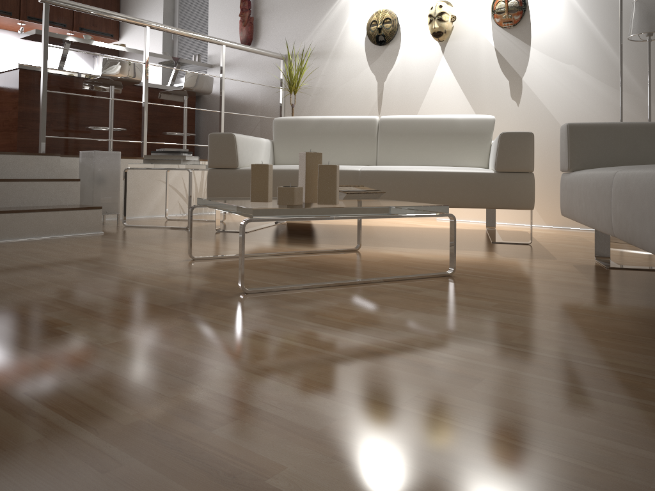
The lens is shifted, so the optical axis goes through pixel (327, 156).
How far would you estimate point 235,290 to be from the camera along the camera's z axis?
1.69 meters

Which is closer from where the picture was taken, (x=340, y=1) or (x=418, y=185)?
(x=418, y=185)

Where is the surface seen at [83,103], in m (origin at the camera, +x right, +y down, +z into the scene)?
(-2.25, -0.48, 5.17)

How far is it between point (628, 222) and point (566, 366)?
510mm

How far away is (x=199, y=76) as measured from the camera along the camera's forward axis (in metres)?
5.44

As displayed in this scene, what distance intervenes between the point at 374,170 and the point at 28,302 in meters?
1.84

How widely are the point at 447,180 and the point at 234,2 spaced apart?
3.87 m

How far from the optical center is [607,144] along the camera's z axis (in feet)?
7.27

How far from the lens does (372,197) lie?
2289 mm

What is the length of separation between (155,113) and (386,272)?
432 cm

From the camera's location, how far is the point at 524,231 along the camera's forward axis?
3.55 metres

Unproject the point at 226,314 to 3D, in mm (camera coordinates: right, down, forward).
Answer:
(-254, 399, 1411)

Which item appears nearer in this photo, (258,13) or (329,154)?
(329,154)

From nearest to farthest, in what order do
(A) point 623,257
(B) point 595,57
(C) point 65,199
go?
(A) point 623,257 → (C) point 65,199 → (B) point 595,57

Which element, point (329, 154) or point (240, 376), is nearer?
point (240, 376)

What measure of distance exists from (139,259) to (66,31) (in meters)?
5.56

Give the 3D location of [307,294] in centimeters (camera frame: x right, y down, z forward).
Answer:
(-6, 41, 165)

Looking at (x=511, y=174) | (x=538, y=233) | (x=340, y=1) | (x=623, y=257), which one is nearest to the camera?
(x=623, y=257)

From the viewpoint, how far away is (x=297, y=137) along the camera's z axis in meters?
3.73

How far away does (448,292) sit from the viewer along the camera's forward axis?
1.71 m

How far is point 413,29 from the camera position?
4.57m

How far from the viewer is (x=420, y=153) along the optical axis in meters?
3.52

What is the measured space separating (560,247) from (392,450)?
2.33 metres
